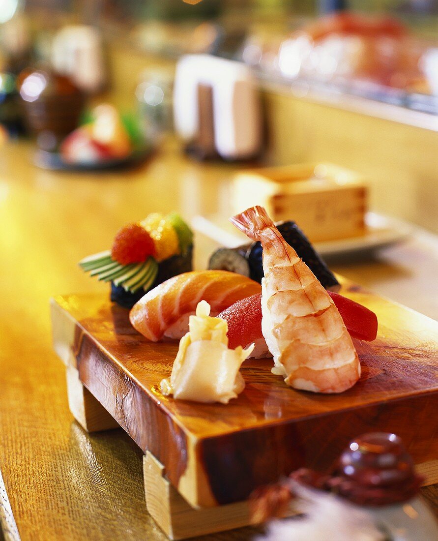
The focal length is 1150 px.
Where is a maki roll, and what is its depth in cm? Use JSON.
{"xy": [253, 257], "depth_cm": 60.0}
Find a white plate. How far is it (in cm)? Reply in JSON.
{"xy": [329, 248], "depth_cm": 82.0}
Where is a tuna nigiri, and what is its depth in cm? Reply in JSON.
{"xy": [252, 322], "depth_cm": 52.6}
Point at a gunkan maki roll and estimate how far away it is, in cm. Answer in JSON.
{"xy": [142, 257], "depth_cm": 59.4}
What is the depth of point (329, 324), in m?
0.49
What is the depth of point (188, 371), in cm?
48.2
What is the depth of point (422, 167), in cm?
90.1
